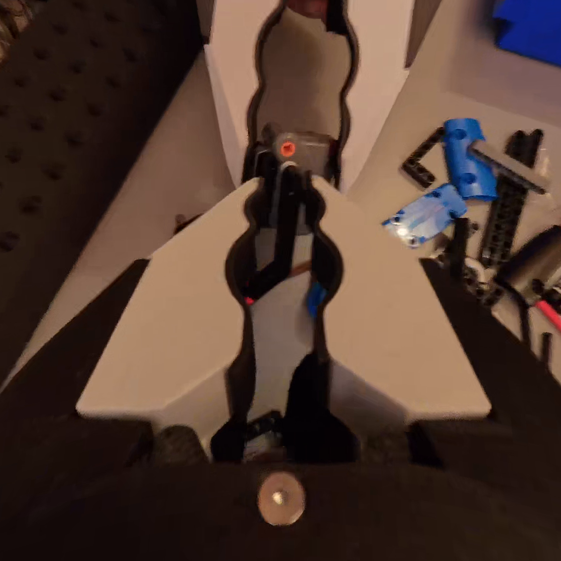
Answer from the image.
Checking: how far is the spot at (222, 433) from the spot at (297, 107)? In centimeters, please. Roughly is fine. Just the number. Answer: 20
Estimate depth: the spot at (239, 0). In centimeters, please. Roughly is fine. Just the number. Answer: 14
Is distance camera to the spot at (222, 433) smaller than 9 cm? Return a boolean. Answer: False
